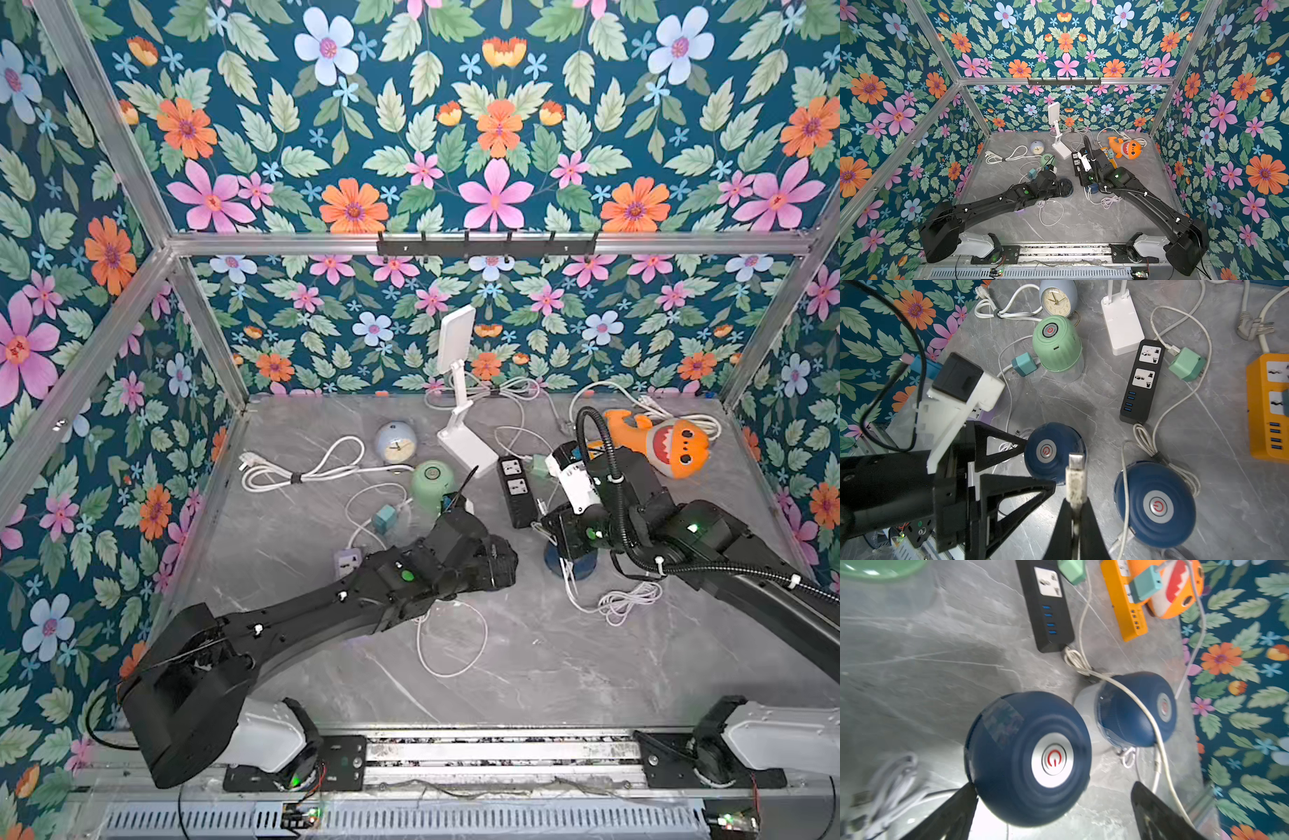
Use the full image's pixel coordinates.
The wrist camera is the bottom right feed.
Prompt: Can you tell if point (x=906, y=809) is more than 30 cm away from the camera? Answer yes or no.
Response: No.

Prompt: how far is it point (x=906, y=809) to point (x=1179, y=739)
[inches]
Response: 21.4 in.

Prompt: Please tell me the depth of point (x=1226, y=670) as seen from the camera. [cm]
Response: 47.3 cm.

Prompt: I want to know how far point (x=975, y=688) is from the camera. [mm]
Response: 179 mm.

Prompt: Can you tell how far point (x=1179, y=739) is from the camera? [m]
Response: 0.422 m.

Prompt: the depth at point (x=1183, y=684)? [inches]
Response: 18.6 in.

